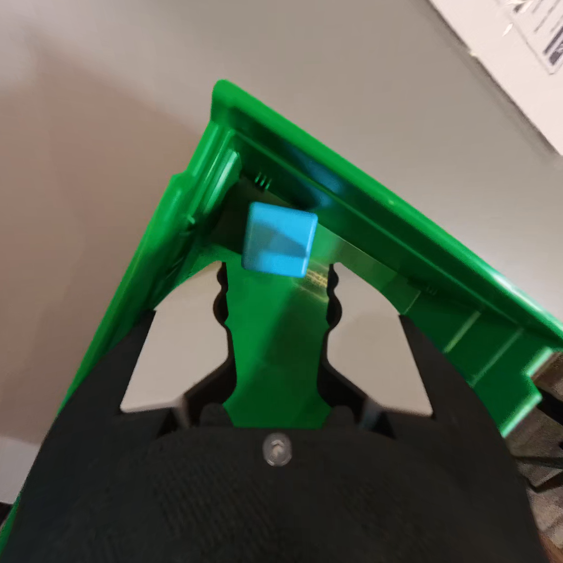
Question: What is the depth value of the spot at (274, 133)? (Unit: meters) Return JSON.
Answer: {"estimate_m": 0.082}

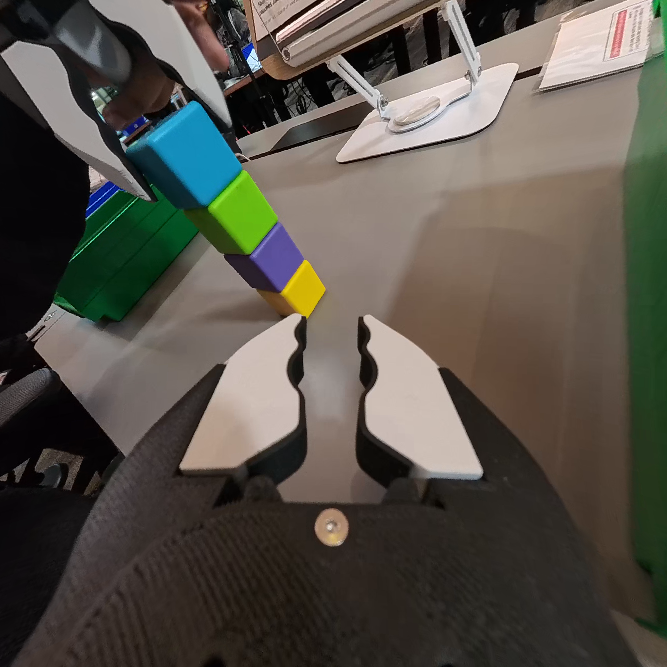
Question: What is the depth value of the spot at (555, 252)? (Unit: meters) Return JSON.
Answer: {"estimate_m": 0.199}

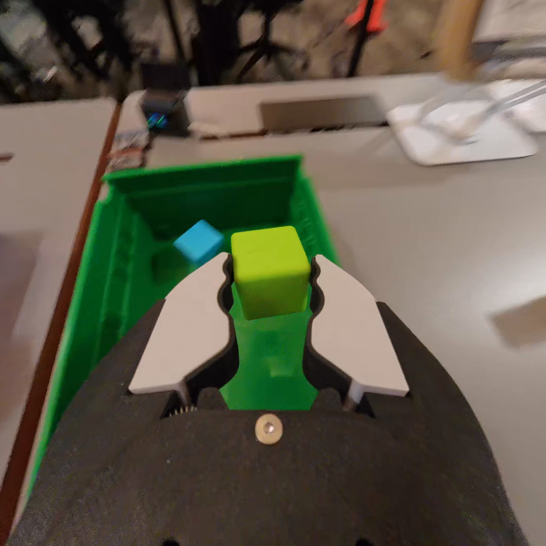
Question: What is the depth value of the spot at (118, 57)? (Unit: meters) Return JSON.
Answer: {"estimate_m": 1.615}

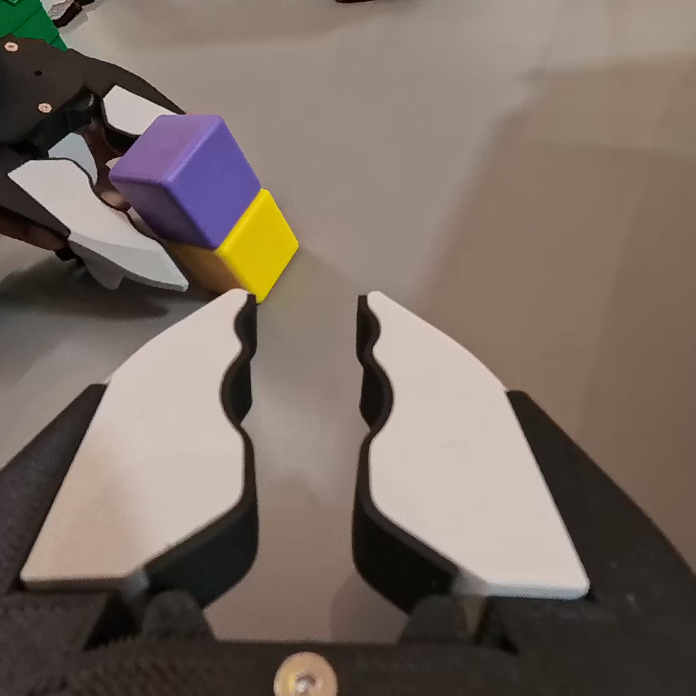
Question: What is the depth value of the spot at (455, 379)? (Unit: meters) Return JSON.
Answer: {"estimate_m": 0.101}

